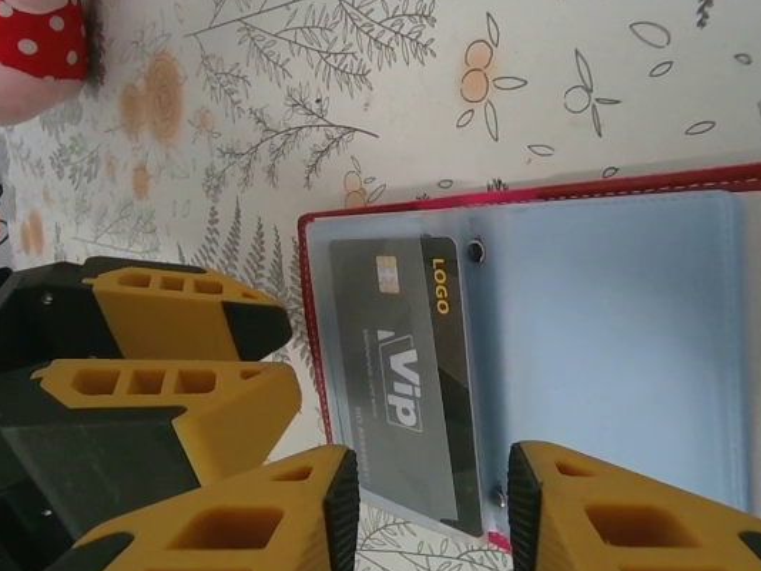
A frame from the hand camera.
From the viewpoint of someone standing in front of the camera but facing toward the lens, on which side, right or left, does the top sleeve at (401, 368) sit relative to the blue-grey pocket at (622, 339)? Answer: right
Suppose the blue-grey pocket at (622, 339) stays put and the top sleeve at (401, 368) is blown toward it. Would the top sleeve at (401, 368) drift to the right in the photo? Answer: yes
